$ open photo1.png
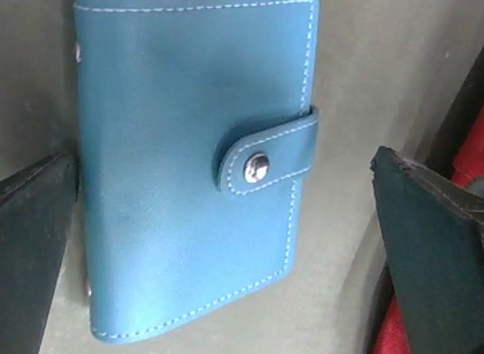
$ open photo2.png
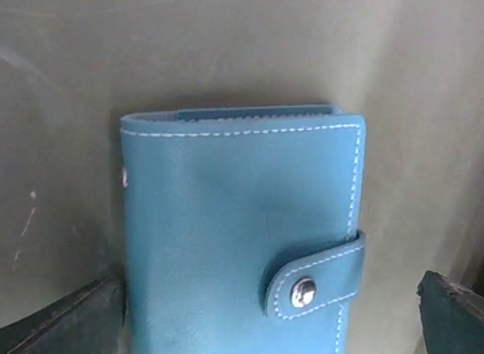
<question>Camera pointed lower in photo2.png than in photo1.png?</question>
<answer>no</answer>
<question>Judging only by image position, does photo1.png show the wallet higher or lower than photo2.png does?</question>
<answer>higher</answer>
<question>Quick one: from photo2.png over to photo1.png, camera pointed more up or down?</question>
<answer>down</answer>
